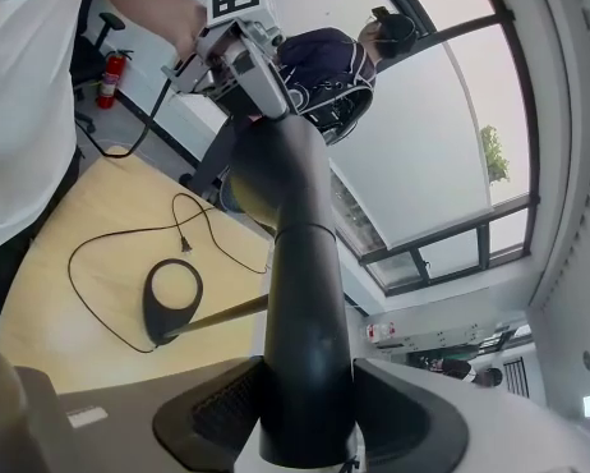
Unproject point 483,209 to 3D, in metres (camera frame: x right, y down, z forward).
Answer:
(1.874, -0.352, 1.444)

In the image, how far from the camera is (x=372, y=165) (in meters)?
1.56

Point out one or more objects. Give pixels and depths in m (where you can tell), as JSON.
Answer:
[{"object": "cord", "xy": [69, 274]}, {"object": "thin brass-coloured stem", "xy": [230, 311], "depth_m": 0.161}]

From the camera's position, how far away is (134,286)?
14.22 inches

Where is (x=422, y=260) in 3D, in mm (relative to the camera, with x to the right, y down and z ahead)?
(1555, 253, 2057)

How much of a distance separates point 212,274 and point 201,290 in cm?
6.0

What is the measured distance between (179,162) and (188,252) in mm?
1333

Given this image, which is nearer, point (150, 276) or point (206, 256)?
point (150, 276)

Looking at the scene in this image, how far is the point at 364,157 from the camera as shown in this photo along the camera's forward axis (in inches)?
60.47

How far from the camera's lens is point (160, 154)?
1341mm

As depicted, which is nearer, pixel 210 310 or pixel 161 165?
pixel 210 310

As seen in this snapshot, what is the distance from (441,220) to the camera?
1.69m

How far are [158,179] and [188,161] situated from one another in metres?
1.23

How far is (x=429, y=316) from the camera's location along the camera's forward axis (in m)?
1.99

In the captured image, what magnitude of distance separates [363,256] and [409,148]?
1330mm

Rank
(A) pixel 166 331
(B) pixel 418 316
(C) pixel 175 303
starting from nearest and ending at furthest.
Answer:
(A) pixel 166 331 < (C) pixel 175 303 < (B) pixel 418 316

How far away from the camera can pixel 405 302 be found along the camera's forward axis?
7.728 feet

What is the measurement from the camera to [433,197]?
1.57 m
